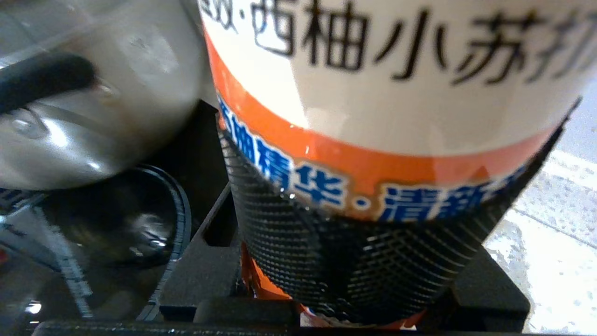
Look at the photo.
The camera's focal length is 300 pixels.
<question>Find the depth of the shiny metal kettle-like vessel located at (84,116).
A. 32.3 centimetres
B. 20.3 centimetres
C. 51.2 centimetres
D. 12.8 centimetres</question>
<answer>B</answer>
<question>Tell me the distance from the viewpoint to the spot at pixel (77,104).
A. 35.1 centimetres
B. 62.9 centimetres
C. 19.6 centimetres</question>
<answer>C</answer>
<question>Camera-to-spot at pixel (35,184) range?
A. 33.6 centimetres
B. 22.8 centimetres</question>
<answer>B</answer>
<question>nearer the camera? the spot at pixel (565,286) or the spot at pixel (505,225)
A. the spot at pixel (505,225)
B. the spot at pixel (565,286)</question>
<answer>B</answer>
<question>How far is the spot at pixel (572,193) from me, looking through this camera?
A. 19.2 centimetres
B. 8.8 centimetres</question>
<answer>A</answer>
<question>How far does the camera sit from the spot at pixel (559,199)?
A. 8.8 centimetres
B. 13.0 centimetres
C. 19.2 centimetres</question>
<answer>C</answer>
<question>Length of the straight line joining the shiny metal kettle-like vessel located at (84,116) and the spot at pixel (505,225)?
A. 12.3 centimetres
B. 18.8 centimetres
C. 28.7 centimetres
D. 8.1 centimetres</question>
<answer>C</answer>
